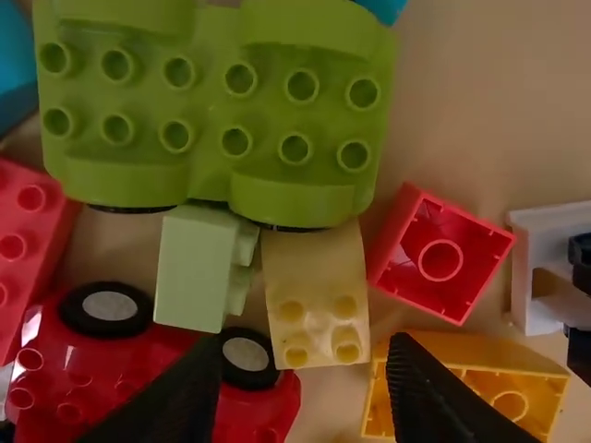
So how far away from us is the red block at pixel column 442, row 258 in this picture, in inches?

Roughly 4.6 in

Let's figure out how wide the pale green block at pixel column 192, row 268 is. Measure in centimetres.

Roughly 2.8 cm

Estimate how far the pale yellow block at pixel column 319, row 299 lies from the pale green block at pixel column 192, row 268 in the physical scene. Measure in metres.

Roughly 0.041 m

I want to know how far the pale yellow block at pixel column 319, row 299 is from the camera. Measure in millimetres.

Roughly 118 mm

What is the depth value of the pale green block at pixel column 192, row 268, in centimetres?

Roughly 10.6 cm

